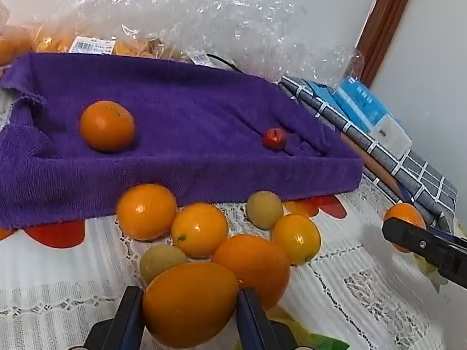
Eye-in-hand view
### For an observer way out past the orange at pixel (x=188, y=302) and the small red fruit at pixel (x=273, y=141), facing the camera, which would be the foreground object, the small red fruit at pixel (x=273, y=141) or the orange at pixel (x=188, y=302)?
The small red fruit.

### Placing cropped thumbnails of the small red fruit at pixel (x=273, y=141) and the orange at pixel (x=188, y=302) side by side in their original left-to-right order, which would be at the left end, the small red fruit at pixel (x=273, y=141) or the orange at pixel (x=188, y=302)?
The orange.

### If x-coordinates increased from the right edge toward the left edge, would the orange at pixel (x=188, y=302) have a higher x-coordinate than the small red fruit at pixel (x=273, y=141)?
Yes.

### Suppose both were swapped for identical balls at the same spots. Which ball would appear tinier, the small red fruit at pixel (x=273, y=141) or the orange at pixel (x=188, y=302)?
The small red fruit.

